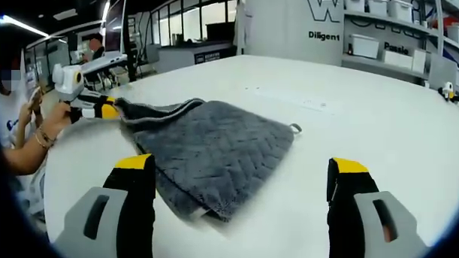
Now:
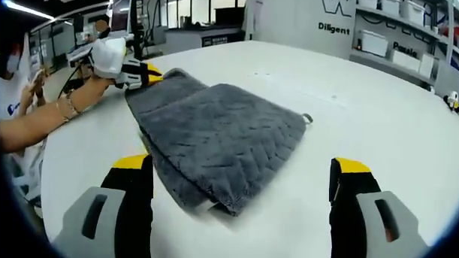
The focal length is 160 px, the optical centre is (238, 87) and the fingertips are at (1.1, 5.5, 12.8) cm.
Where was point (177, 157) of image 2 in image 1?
[172, 170]
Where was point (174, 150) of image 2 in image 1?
[169, 164]
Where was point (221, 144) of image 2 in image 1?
[211, 156]
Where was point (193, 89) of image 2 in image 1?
[186, 107]
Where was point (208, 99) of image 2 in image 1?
[200, 116]
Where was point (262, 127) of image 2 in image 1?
[250, 139]
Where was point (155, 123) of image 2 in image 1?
[151, 140]
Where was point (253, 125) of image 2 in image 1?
[241, 138]
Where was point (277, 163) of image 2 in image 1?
[264, 172]
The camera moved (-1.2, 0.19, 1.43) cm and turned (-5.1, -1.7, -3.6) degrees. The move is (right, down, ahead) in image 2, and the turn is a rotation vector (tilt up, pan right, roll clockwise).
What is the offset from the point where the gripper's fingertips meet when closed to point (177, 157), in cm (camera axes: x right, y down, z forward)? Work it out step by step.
Same point in image 1: (172, 170)
Lens distortion: too large to triangulate
Depth ≈ 14.2 cm
Right of the camera ≈ -6.2 cm
Down from the camera ≈ 7.2 cm
Offset = (right, down, depth) − fingertips = (-6.2, 7.2, 14.2) − (1.1, 5.5, 12.8) = (-7.3, 1.7, 1.4) cm
Between the fingers? no
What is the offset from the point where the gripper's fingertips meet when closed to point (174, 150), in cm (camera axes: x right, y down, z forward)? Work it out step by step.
Same point in image 1: (169, 164)
Lens distortion: too large to triangulate
Depth ≈ 14.9 cm
Right of the camera ≈ -6.7 cm
Down from the camera ≈ 6.7 cm
Offset = (right, down, depth) − fingertips = (-6.7, 6.7, 14.9) − (1.1, 5.5, 12.8) = (-7.8, 1.2, 2.1) cm
Between the fingers? no
